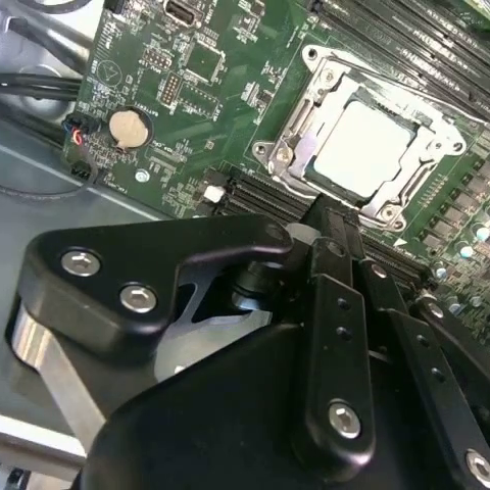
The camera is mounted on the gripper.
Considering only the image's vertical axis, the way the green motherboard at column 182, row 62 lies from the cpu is up.
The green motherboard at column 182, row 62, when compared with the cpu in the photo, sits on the left.
